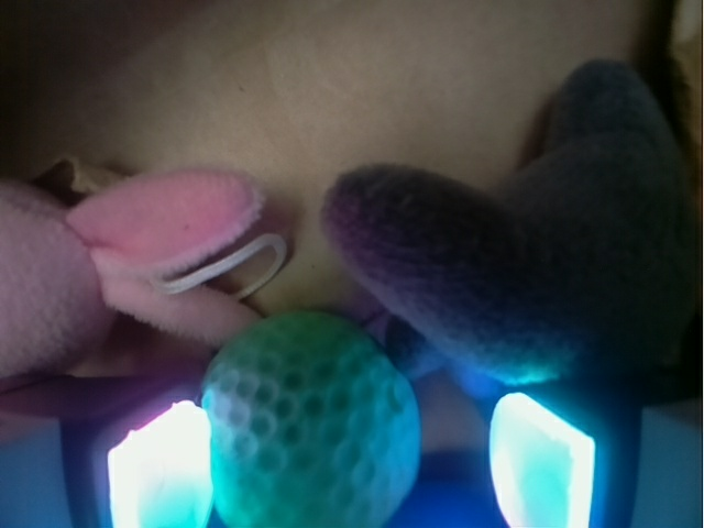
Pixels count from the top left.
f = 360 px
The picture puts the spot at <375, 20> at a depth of 2.9 inches.
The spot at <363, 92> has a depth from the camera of 3.1 inches.
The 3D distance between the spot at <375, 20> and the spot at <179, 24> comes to 1.7 inches.
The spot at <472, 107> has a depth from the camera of 3.0 inches.
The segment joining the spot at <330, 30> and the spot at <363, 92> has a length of 0.6 inches.
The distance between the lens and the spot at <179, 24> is 3.0 inches.
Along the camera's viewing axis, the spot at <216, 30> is 3.0 inches out.
